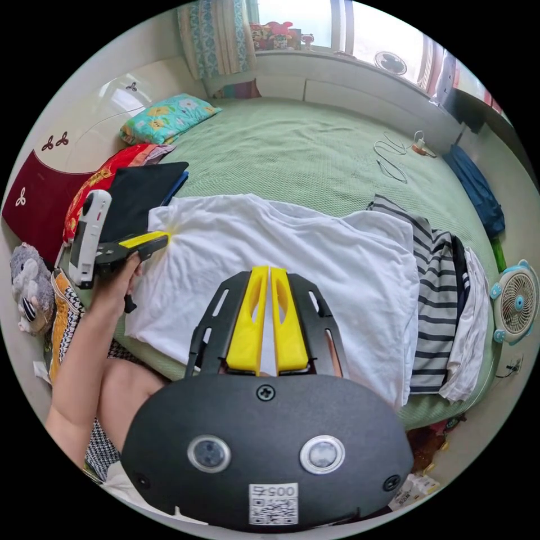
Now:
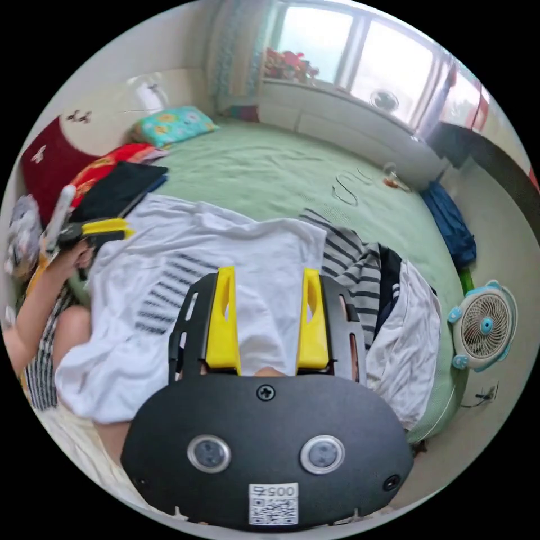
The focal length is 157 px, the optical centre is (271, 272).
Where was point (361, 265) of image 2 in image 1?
[440, 258]
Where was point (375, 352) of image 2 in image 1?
[459, 343]
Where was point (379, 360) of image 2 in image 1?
[461, 348]
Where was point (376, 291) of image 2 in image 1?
[455, 284]
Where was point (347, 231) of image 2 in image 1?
[422, 220]
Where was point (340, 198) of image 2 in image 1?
[391, 174]
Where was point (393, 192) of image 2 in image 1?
[424, 160]
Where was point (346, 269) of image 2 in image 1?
[428, 263]
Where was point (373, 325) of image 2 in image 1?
[455, 317]
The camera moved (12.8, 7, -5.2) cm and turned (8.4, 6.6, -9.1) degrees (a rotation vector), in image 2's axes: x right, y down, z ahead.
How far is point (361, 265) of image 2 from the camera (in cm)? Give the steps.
Match in image 1: (440, 258)
Lens distortion: too large to triangulate
Depth by eye ≈ 29.8 cm
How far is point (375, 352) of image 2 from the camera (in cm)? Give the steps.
Match in image 1: (459, 343)
Lens distortion: too large to triangulate
Depth by eye ≈ 19.1 cm
